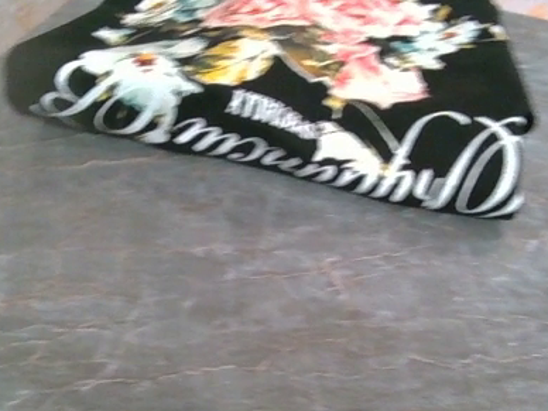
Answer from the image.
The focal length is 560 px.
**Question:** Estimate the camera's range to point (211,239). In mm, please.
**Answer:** 247 millimetres.

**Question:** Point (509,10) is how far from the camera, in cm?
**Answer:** 44.3 centimetres.

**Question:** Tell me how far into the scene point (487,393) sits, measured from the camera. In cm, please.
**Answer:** 20.3 centimetres.

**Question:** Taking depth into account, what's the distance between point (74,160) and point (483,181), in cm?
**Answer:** 19.5 centimetres.

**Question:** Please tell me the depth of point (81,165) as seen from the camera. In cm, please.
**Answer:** 27.4 centimetres.

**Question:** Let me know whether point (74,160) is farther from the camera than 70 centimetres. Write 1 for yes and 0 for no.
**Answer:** 0

